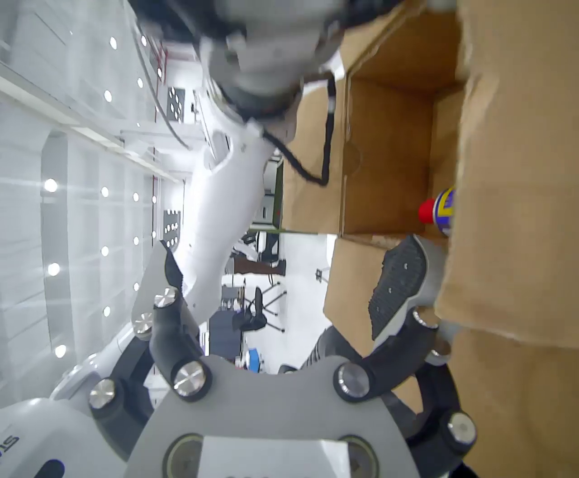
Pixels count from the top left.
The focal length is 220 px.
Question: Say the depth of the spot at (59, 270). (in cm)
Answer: I'd say 376.1 centimetres.

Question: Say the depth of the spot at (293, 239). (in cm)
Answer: I'd say 314.6 centimetres.

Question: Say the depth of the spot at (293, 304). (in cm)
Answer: I'd say 293.2 centimetres.

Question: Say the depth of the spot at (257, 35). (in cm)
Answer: I'd say 8.8 centimetres.

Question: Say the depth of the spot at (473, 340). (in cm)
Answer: I'd say 12.7 centimetres.

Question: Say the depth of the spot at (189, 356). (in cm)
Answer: I'd say 6.5 centimetres.

